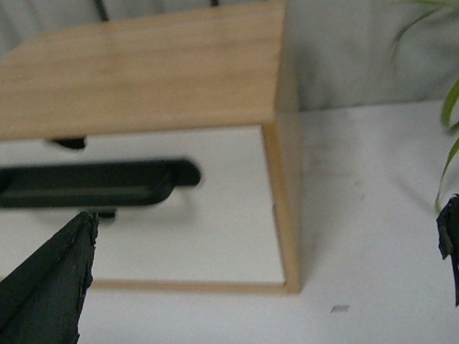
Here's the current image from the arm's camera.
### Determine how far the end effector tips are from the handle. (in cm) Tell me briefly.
roughly 25.3 centimeters

